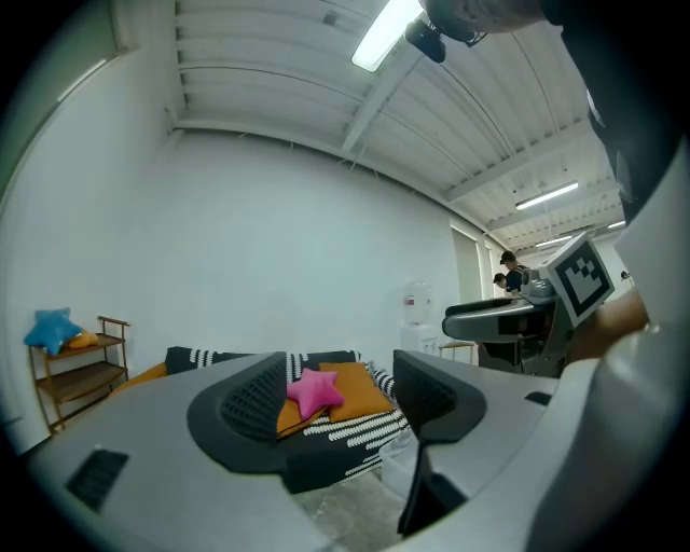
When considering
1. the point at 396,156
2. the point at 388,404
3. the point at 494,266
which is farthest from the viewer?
the point at 494,266

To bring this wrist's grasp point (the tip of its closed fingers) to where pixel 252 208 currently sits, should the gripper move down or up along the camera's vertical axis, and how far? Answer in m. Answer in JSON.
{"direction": "up", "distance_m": 0.644}

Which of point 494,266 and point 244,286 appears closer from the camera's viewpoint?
point 244,286

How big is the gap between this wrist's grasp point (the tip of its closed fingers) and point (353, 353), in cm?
151.4

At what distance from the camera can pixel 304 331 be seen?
1.358m

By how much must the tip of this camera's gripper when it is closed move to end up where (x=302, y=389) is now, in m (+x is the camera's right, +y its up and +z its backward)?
(-0.239, -0.604, -0.670)

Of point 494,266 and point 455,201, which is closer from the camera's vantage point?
point 455,201

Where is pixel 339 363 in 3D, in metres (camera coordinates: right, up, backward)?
(-0.041, -0.782, -1.277)

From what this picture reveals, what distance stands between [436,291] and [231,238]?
2.580 metres

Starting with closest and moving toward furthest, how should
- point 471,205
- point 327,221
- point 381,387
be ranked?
point 381,387
point 327,221
point 471,205

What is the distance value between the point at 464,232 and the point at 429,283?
2242 millimetres

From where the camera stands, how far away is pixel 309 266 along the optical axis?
149.7 cm

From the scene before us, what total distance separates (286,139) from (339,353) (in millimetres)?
2335

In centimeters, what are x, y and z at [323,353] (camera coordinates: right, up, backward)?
(-17.6, -71.6, -134.5)

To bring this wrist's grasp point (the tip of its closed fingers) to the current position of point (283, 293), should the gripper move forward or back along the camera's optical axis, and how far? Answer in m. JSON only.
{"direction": "forward", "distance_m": 1.237}

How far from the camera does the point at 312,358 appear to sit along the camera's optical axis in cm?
127.2

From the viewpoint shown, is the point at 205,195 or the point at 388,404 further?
the point at 205,195

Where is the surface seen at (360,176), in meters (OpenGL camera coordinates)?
(0.224, 1.285, -2.012)

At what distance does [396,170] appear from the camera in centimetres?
203.7

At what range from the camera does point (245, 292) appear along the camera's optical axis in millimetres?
1217

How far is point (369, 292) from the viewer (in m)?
1.713

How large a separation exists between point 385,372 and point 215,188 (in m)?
2.237

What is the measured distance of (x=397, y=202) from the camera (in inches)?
87.11

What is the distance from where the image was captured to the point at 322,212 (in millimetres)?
1659

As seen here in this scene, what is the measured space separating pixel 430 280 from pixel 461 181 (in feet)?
6.115

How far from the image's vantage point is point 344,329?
1.517 metres

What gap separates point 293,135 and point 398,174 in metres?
1.458
